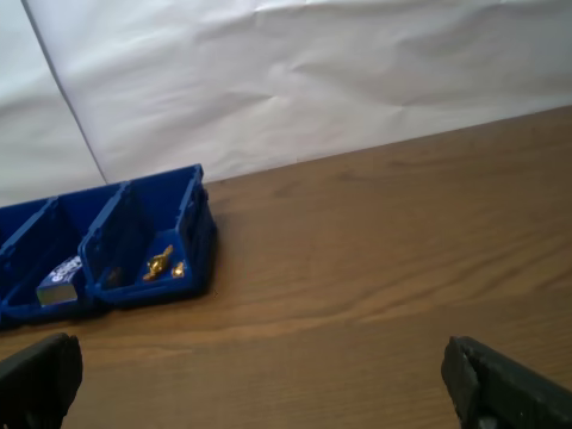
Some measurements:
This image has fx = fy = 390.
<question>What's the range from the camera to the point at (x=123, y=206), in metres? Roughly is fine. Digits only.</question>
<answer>0.43</answer>
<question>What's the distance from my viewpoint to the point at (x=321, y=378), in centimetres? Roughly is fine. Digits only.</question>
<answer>28</answer>
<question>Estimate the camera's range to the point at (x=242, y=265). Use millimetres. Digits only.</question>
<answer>419</answer>
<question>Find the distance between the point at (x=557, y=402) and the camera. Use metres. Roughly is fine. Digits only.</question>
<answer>0.07</answer>
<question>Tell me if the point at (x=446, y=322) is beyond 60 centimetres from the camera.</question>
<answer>no</answer>
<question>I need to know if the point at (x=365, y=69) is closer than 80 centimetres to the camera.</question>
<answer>yes</answer>
